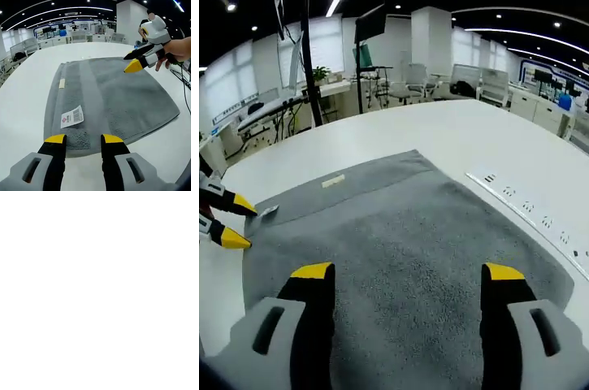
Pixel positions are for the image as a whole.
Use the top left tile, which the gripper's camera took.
farther item, the white printed label at pixel (72, 117) vs the small tag at pixel (61, 83) = small tag
point (88, 103) distance from lens (inches) = 7.2
nearer to lens (the grey towel at pixel (121, 95) / point (107, 37)) = grey towel at pixel (121, 95)
lens-to-point (22, 77) distance (inches) = 10.3
line length the small tag at pixel (61, 83) to the grey towel at pixel (121, 95) (inches) = 6.7
deeper object, point (84, 115) vs point (96, 77) = point (96, 77)
nearest pick (point (23, 103), point (40, 41)) = point (23, 103)
